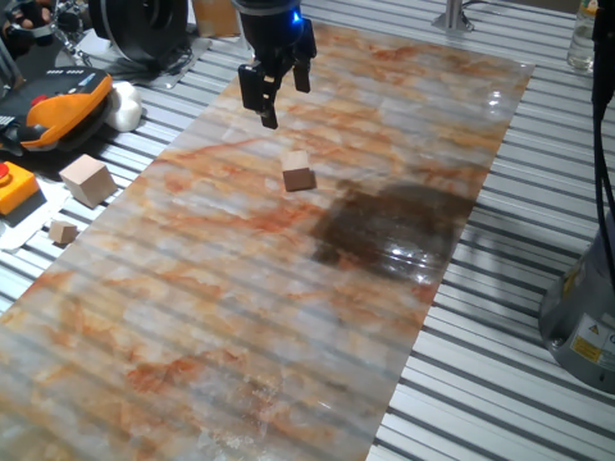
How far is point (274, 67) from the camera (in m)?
0.751
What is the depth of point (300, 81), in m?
0.846
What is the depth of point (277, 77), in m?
0.753
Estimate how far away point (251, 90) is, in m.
0.734
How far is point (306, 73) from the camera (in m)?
0.830
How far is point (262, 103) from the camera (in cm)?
74.7
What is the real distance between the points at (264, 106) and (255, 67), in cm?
5.3
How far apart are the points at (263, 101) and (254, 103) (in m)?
0.012
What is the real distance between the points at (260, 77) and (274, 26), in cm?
6.4
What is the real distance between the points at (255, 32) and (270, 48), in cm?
2.5
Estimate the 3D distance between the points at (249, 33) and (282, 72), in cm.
6.5
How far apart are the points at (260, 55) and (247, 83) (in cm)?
3.8
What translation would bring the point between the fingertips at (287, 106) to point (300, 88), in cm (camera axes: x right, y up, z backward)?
1.5, 3.1, -2.5
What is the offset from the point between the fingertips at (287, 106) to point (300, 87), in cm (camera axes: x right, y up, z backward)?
1.6, 3.3, -2.3
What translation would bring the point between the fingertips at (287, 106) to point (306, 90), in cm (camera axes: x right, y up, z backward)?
2.5, 2.8, -2.1
